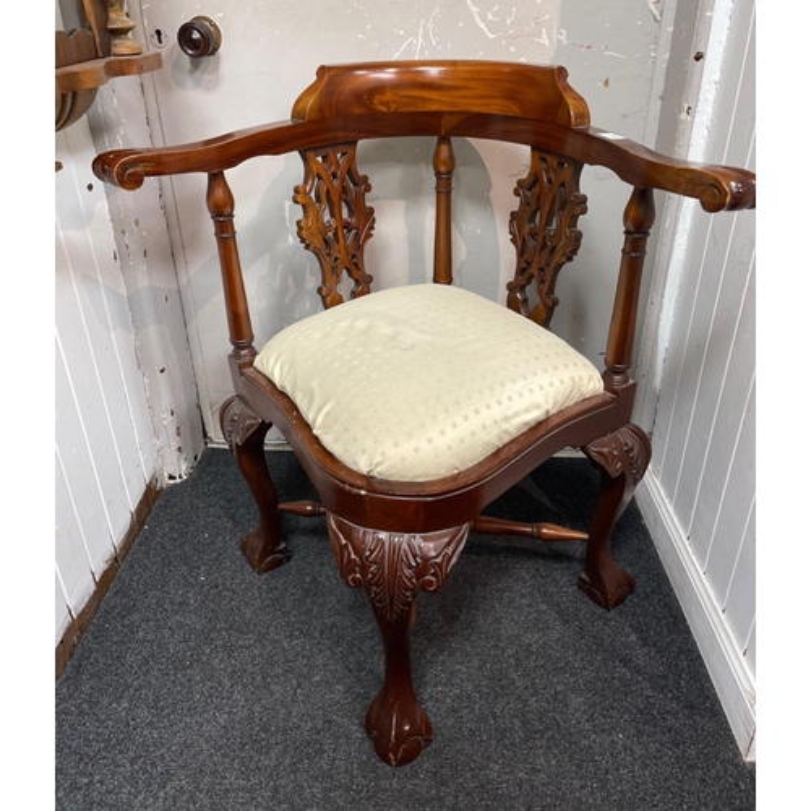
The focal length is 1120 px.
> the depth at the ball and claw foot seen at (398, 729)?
1.42 meters or so.
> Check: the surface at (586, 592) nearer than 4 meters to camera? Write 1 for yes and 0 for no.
1
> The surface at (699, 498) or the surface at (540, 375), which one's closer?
It's the surface at (540, 375).
